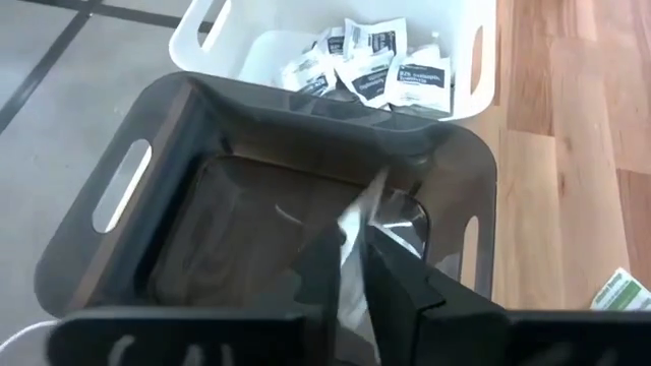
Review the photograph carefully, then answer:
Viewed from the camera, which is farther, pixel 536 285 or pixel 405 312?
pixel 536 285

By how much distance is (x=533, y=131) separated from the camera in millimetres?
265

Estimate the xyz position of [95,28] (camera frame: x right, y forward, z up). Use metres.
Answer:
(-1.076, 1.507, 0.725)

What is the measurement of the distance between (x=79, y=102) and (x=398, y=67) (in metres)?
1.541

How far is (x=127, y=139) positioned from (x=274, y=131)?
8.6 cm

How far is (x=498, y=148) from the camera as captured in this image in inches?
10.23

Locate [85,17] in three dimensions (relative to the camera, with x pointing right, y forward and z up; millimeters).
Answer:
(-1143, 1541, 794)

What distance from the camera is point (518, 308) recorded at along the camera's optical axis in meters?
0.210

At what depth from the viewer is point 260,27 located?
0.991 ft

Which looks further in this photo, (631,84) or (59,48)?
(59,48)

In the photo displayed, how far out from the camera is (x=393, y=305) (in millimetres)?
74

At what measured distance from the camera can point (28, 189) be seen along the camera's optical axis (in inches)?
46.12

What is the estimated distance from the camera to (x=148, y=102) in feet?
0.613

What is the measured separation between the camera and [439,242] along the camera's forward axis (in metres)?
0.210

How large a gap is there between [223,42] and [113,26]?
5.499 feet

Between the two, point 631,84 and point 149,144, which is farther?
point 631,84

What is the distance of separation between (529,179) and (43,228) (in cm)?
142.4

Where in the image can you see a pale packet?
[358,239]
